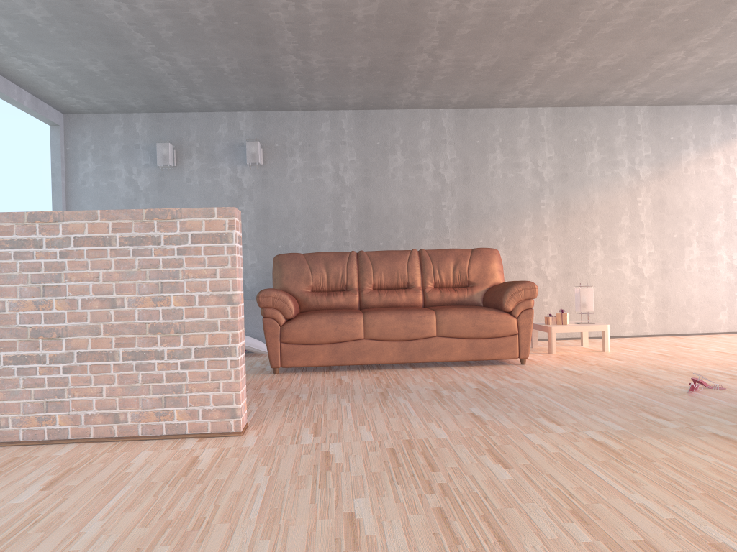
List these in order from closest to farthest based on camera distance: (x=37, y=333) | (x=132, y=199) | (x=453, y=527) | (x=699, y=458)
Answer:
(x=453, y=527) < (x=699, y=458) < (x=37, y=333) < (x=132, y=199)

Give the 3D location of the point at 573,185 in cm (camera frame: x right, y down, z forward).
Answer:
(218, -96, 677)

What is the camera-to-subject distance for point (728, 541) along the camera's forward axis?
5.40 feet

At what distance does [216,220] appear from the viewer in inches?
116

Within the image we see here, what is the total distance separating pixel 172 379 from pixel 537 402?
1.93 meters

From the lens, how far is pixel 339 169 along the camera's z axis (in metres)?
6.63

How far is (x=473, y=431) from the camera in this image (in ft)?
9.48

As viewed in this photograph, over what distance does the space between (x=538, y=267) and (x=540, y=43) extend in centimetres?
256

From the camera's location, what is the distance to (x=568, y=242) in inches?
266

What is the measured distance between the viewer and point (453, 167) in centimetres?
670

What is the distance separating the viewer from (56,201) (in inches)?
251

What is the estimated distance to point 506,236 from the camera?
22.1 ft

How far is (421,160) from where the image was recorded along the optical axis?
6.68 metres

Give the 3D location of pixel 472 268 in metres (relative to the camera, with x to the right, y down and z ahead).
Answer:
(0.92, -0.07, 5.65)

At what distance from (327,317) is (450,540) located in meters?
3.24

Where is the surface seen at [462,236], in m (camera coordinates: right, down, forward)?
(0.99, -0.42, 6.70)

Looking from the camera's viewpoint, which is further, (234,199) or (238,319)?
(234,199)

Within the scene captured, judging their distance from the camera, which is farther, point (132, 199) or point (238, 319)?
point (132, 199)

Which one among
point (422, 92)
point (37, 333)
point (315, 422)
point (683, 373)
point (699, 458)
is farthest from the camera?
point (422, 92)

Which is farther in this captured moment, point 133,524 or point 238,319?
point 238,319

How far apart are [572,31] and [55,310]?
3923 mm

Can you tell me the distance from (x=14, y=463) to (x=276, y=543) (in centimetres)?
146

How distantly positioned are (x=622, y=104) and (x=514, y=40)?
2491 mm
